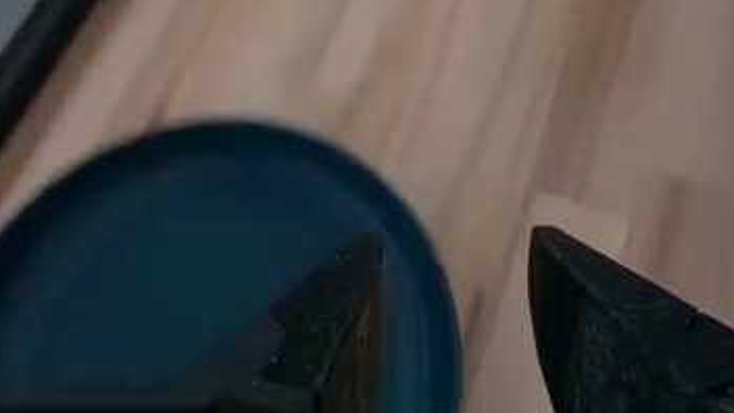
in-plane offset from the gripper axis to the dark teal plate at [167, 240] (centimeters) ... left by 11.3, down by 8.1
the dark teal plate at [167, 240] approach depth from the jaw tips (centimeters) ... 16.1
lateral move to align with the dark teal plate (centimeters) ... left by 11.3
